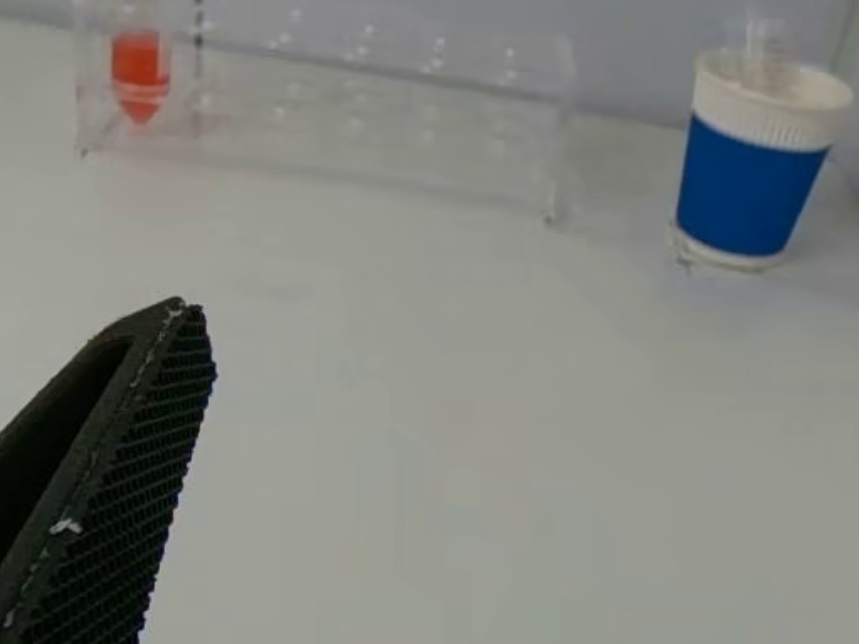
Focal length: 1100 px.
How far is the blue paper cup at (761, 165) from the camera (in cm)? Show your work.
Physical size ≈ 6.2 cm
Edge pixels: (686, 151), (815, 175)
Apparent size = √((815 - 686)² + (175 - 151)²) = 131 px
Depth = focal length × physical size / apparent size = 1100 × 6.2 / 131 = 52.1 cm
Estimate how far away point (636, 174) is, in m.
0.637
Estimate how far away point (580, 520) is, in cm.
36.4
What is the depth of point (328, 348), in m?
0.422
